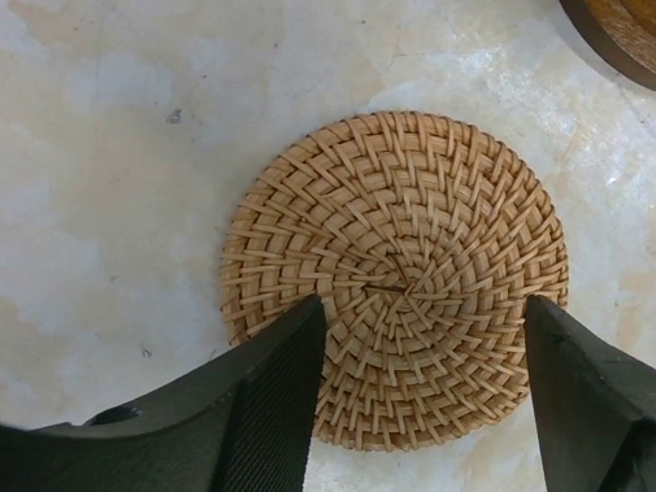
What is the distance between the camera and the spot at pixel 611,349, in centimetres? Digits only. 9.9
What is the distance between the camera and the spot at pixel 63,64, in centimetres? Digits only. 15.4
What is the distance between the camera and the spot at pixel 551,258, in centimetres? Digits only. 15.5
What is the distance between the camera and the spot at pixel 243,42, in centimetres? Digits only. 15.4
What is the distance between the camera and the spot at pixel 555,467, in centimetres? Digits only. 11.0
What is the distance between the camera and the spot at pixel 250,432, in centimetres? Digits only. 8.6
